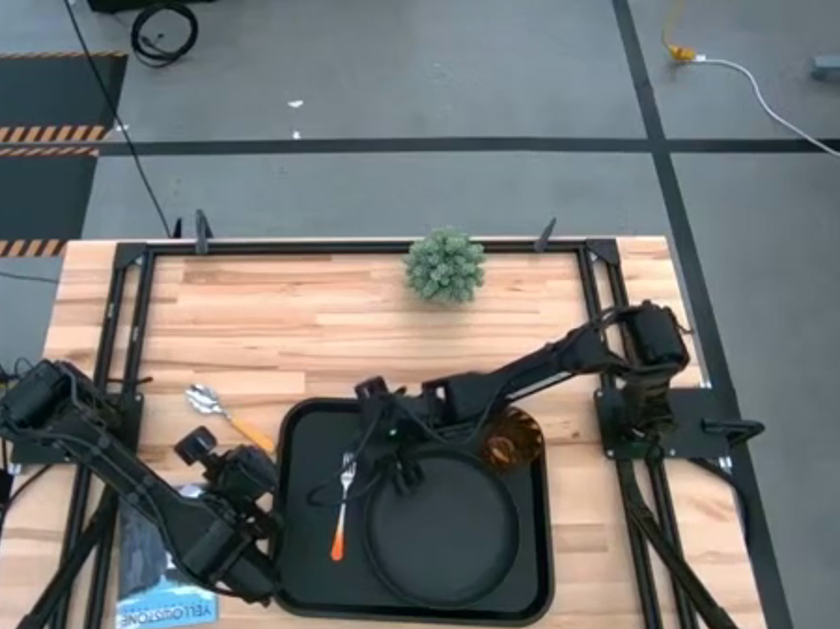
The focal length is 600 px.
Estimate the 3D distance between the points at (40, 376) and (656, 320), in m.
0.70
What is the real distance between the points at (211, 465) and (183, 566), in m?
0.19
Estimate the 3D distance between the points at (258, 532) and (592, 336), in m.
0.51
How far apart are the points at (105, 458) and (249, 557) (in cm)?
21.1
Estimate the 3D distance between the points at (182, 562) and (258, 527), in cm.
19.6
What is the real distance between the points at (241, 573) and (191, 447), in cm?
17.9
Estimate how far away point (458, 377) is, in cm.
81.5
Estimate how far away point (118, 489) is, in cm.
62.0
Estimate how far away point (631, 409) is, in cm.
89.9
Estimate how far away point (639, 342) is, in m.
0.70
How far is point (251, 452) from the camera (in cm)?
75.1
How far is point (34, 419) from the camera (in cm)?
65.5
